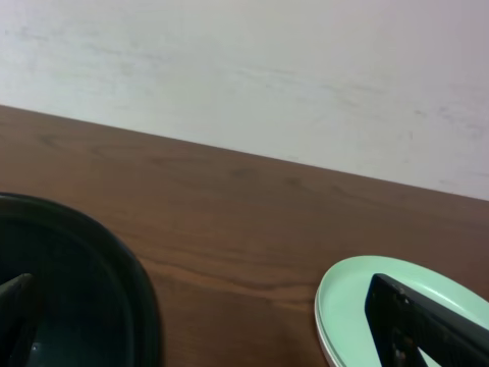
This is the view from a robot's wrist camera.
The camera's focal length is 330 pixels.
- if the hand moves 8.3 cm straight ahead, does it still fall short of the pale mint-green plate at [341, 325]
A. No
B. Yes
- B.
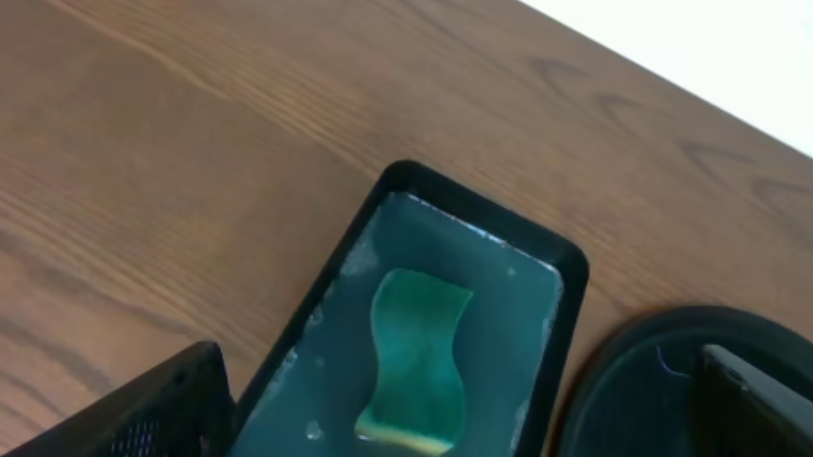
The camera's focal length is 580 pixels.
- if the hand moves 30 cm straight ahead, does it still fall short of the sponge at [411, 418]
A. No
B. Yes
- A.
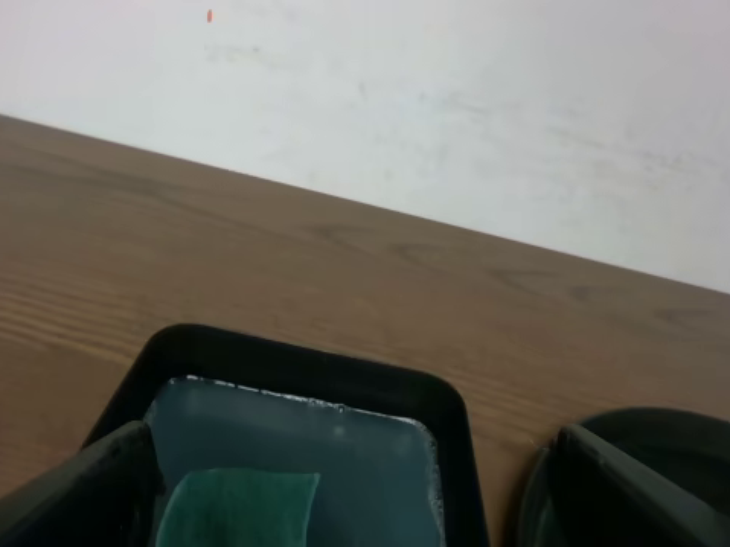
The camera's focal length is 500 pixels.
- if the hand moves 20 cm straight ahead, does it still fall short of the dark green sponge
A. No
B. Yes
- A.
